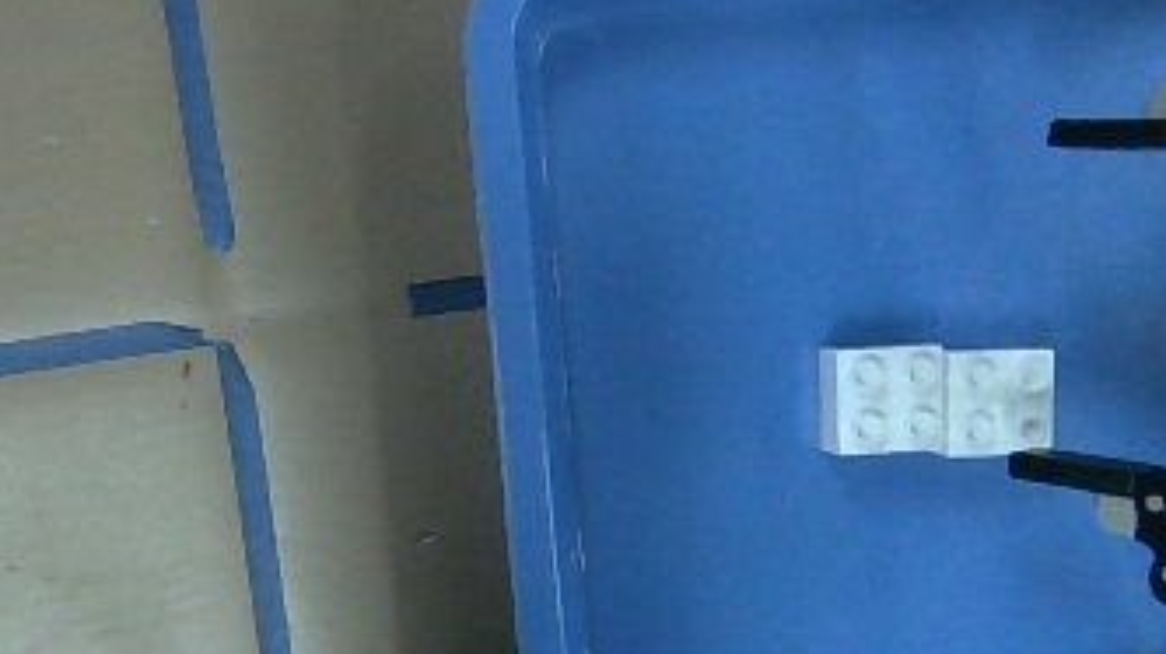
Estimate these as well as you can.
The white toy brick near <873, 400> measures 3.5 cm across.
